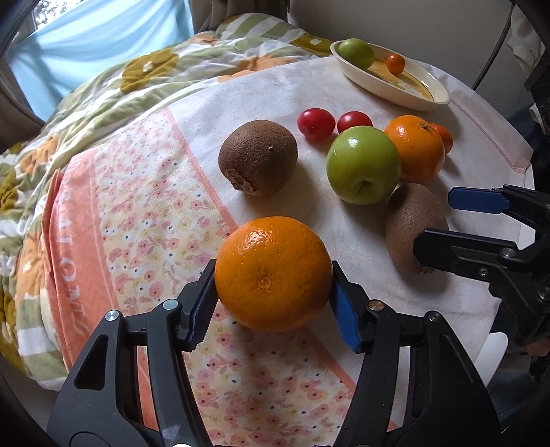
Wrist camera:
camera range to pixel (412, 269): 10.8 cm
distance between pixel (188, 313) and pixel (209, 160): 13.0 cm
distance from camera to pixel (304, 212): 14.7 cm
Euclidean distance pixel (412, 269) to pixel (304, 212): 8.4 cm
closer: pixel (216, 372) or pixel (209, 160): Pixel (216, 372)
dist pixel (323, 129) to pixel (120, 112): 64.3 cm
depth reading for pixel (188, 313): 7.0 cm
